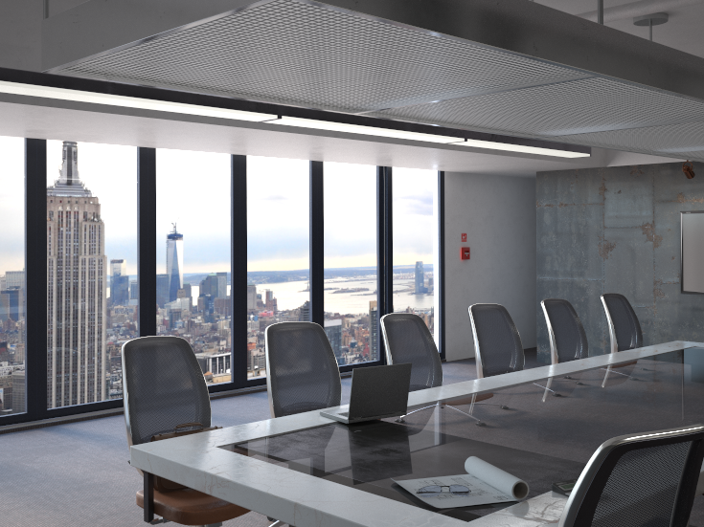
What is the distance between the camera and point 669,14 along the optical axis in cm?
652

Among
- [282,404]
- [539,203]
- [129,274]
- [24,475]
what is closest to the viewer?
[282,404]

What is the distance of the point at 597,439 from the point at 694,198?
22.5ft

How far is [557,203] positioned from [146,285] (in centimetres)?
566

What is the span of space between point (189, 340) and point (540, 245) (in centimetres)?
511

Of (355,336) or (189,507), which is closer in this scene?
(189,507)

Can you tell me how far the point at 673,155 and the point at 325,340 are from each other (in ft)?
11.4

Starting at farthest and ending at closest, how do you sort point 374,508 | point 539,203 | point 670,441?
point 539,203 → point 374,508 → point 670,441

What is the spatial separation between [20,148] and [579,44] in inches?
220

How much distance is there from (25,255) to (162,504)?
4.22 m

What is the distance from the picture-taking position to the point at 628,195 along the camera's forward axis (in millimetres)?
10560

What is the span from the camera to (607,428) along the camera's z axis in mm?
4176

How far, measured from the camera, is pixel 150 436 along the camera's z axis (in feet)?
13.5

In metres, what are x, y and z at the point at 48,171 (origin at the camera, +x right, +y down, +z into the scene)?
(-2.74, -0.83, 7.50)

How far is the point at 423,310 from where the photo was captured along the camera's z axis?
11.2 meters

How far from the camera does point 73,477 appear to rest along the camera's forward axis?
232 inches

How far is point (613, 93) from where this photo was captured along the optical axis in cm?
386

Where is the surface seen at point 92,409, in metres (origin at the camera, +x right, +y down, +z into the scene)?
(-2.42, 1.37, 7.87)

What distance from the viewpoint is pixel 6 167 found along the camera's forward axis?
7.22 metres

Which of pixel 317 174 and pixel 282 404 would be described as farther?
pixel 317 174

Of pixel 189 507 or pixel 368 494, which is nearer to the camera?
pixel 368 494

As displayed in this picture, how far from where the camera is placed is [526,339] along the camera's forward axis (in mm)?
12889

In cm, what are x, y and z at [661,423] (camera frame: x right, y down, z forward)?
(152, 79, 431)
